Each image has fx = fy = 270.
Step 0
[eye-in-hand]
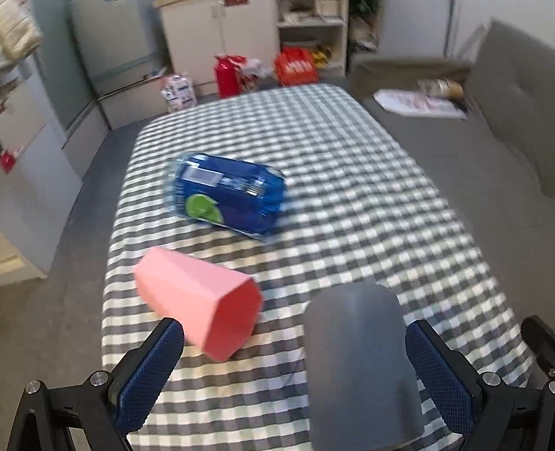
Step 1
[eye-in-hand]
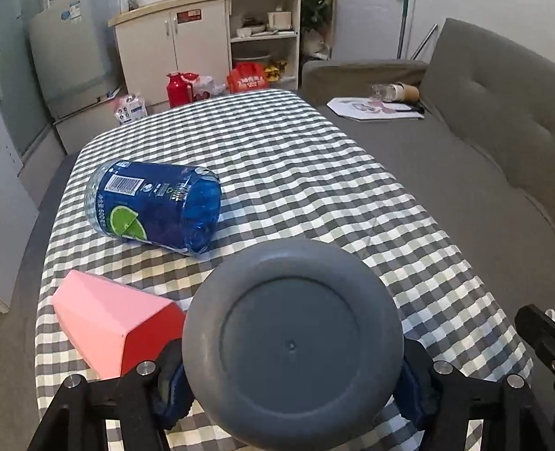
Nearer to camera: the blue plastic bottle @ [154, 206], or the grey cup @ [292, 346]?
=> grey cup
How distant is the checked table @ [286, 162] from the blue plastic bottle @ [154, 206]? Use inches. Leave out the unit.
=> 7
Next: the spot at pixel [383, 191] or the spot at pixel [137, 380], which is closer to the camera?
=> spot at pixel [137, 380]
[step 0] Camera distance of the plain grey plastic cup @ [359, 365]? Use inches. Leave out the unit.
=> 5
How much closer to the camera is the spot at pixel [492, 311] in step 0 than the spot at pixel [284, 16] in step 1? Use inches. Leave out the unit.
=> 53
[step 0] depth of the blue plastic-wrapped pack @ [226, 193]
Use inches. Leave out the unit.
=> 9
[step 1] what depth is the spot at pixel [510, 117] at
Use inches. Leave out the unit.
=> 23
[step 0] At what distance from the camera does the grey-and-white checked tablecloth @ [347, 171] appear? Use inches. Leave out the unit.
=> 13
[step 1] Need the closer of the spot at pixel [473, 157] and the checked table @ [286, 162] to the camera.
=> checked table @ [286, 162]
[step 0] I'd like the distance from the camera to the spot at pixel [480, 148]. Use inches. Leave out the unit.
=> 27
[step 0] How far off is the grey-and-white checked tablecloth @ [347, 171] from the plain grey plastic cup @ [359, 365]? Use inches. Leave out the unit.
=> 10
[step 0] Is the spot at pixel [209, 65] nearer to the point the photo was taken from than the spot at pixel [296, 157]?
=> No
